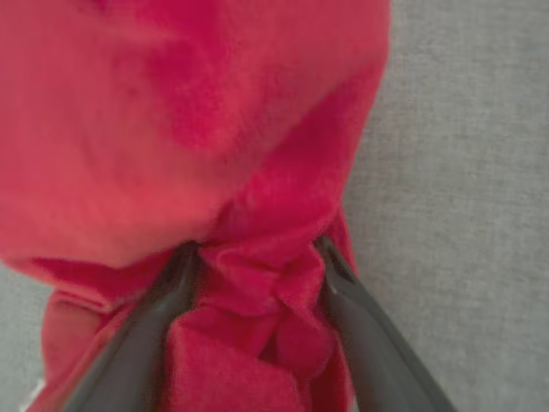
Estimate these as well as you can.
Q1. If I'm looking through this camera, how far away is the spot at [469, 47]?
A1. around 127mm

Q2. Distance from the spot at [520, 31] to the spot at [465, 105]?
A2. around 47mm

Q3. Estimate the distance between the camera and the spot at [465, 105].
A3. around 122mm

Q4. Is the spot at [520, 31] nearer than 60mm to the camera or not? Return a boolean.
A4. false

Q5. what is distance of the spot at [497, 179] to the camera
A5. around 116mm

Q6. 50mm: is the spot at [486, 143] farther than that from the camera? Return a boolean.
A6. true

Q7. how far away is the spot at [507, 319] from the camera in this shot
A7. around 108mm

